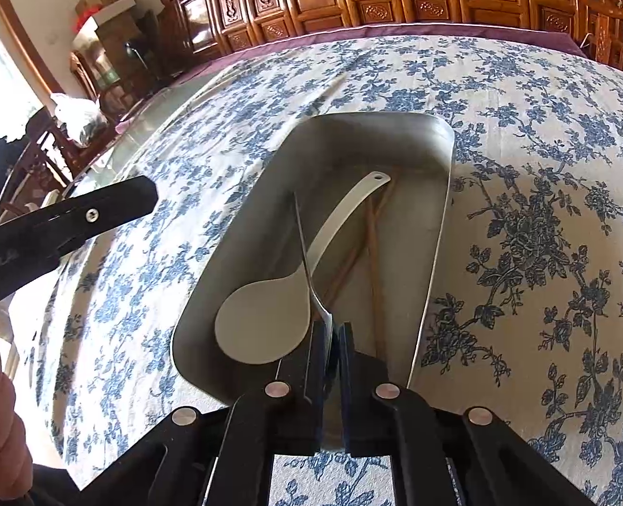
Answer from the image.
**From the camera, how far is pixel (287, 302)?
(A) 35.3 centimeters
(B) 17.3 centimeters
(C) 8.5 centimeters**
(B)

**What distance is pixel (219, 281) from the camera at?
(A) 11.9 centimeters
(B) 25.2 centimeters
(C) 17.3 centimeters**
(C)

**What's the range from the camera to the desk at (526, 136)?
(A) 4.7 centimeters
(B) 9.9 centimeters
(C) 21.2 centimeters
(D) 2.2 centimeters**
(C)

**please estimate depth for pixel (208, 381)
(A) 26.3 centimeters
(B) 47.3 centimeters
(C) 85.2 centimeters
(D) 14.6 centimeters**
(D)

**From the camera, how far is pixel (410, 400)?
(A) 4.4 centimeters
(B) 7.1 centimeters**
(B)

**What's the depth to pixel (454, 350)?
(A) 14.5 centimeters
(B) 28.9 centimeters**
(A)

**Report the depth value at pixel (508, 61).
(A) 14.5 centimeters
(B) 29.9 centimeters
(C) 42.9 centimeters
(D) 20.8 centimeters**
(B)

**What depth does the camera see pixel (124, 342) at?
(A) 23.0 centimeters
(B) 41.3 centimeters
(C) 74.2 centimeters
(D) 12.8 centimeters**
(A)

